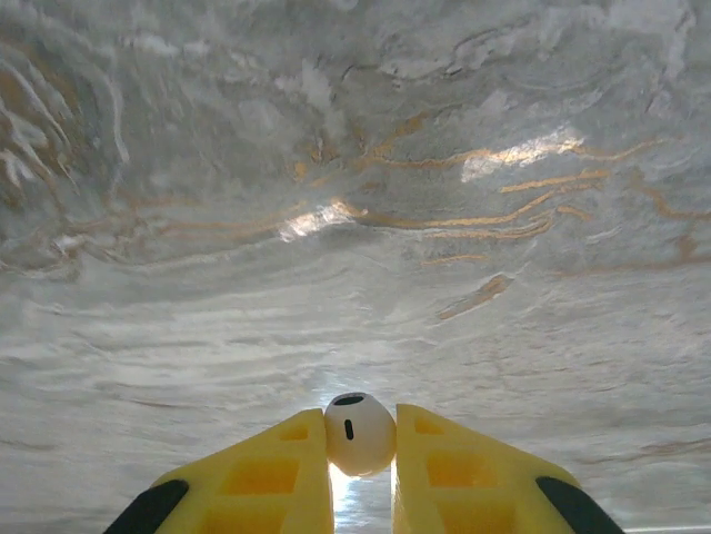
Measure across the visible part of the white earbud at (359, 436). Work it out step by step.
Real size ≈ 1.6 cm
Opposite edges: (359, 393), (359, 475)
Size in the image = 475 - 393 = 82 px
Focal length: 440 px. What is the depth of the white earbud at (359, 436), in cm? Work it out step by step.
Distance from the camera = focal length × real size / size in the image = 440 × 1.6 / 82 = 8.6 cm
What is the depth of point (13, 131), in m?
0.098
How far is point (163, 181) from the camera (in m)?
0.105
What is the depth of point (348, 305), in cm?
13.0
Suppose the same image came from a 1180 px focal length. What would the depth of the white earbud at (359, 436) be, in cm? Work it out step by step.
Distance from the camera = focal length × real size / size in the image = 1180 × 1.6 / 82 = 23.0 cm
